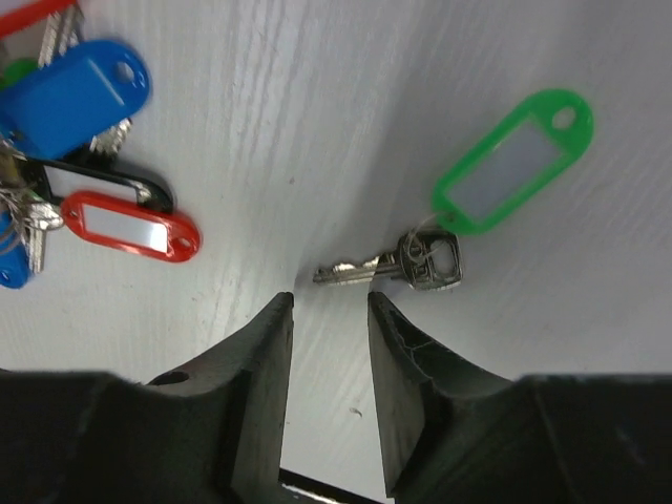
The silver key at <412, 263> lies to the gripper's right.
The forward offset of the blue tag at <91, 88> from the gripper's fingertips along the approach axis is 0.033 m.
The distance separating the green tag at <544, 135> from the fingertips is 0.085 m.
